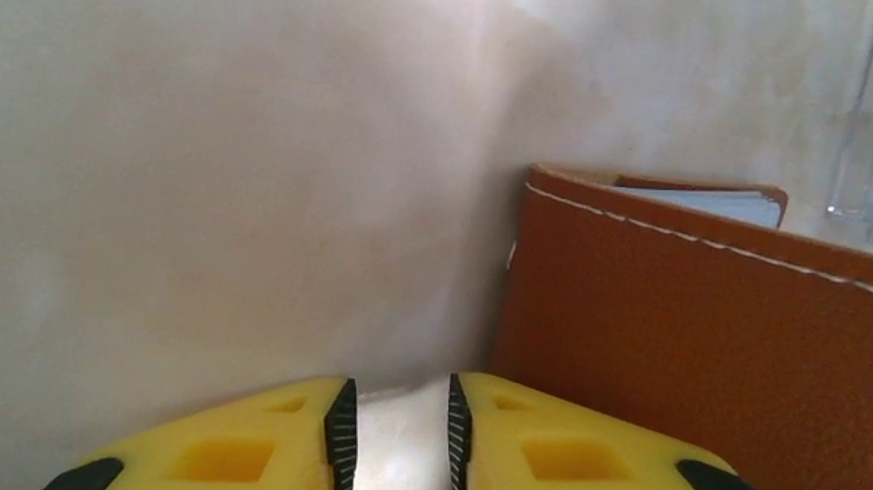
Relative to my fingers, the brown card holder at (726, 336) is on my right.
